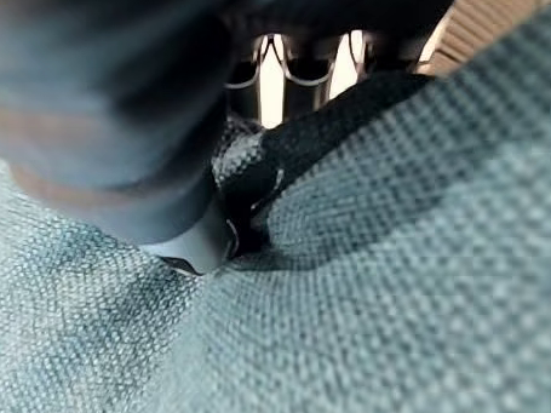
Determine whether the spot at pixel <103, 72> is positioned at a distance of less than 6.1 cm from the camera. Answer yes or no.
Yes.

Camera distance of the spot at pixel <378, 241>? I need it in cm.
6.6 cm.

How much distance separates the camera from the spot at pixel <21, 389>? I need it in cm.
9.1 cm.

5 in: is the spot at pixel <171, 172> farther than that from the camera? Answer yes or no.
No.

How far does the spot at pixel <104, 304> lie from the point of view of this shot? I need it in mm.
95 mm.

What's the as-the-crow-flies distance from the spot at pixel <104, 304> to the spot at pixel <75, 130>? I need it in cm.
6.1 cm.

